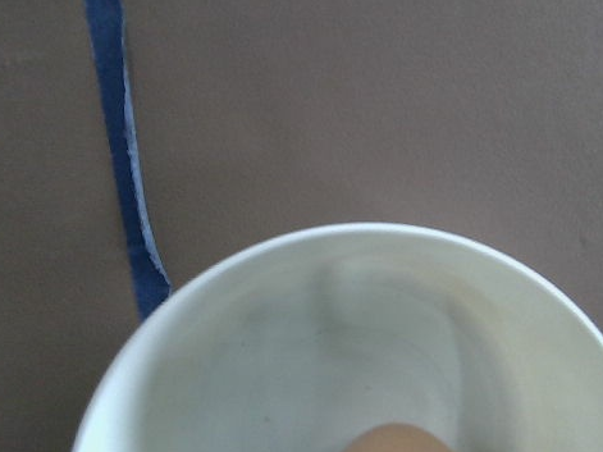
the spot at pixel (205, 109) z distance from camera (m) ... 0.165
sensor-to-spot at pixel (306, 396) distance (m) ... 0.165
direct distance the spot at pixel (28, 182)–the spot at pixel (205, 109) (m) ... 0.052
